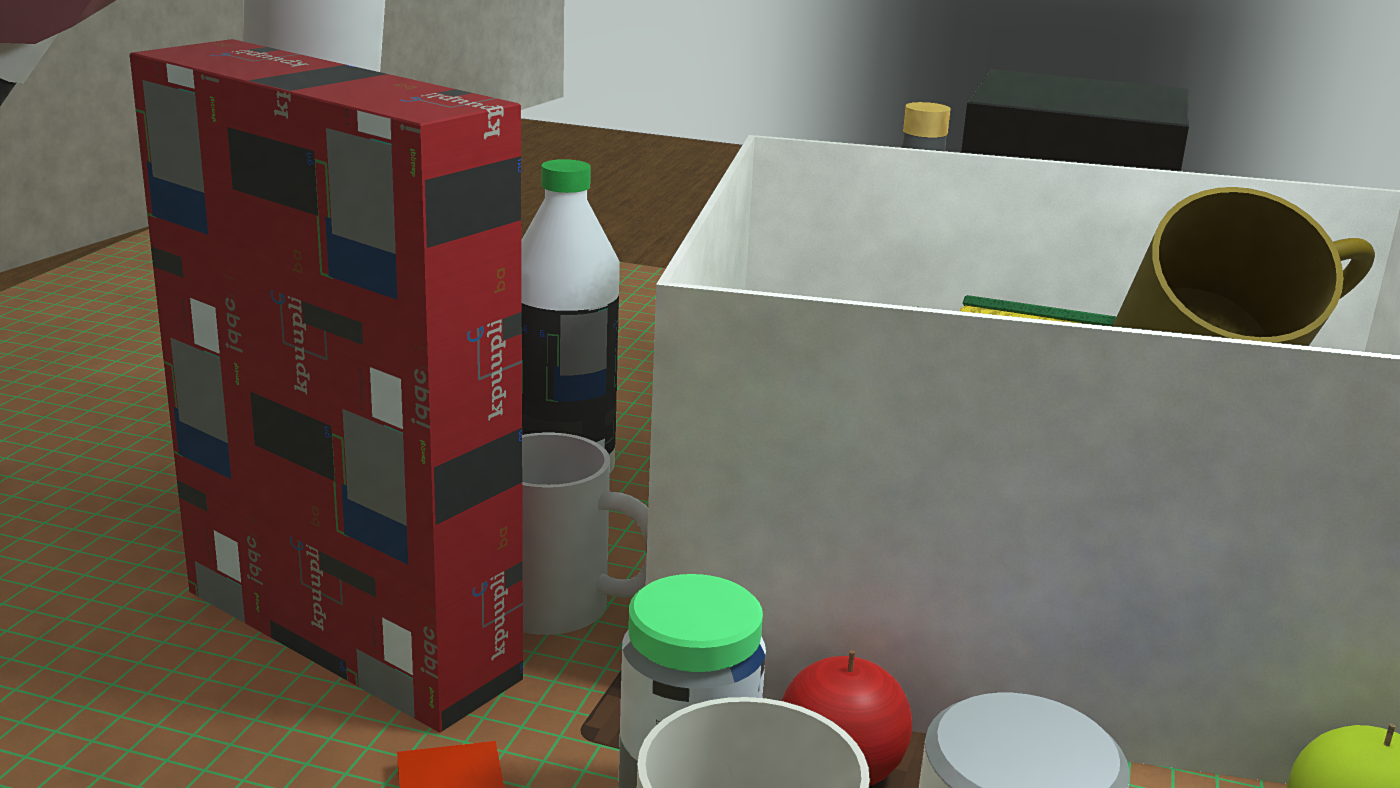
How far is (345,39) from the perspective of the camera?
2.519ft

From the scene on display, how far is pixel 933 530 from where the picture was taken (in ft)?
2.198

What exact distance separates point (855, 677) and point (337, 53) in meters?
0.423

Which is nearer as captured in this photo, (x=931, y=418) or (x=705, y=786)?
(x=705, y=786)

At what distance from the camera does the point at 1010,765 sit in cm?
51.8

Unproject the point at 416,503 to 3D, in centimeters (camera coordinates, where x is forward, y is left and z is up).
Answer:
(65.3, 12.8, -5.0)

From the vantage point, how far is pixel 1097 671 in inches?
26.93

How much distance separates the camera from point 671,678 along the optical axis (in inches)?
23.18

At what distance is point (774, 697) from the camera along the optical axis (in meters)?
0.721

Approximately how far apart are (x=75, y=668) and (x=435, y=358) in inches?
10.94

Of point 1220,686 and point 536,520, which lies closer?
point 1220,686

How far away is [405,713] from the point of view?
2.324ft

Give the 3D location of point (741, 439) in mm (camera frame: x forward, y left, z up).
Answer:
(668, -19, -21)

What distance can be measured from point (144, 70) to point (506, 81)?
514.2cm

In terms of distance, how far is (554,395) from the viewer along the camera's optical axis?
91.3cm

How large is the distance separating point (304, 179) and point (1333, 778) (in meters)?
0.513

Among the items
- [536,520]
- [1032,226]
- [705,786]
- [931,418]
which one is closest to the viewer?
[705,786]

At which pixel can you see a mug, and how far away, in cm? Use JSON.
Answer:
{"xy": [1242, 270], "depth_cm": 73.0}
